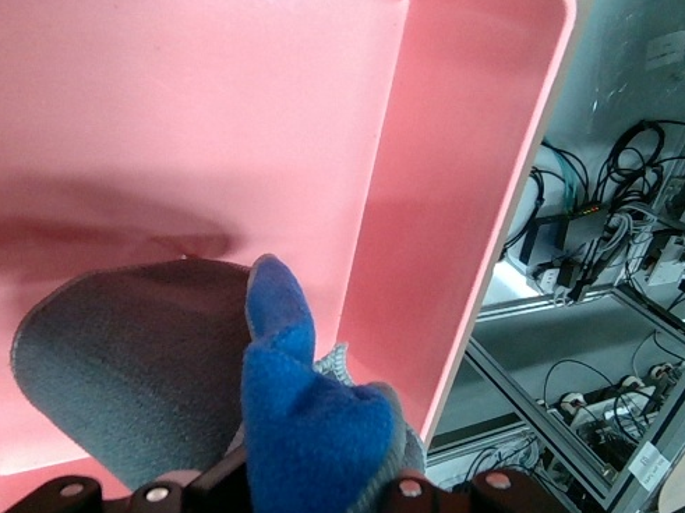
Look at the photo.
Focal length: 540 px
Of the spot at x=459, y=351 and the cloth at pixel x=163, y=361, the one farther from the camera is the spot at x=459, y=351.
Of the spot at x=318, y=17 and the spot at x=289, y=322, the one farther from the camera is the spot at x=318, y=17.
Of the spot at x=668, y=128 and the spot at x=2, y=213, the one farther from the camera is the spot at x=668, y=128.
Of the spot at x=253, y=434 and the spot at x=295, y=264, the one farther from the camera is the spot at x=295, y=264.
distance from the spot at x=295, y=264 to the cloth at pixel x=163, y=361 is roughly 6 inches
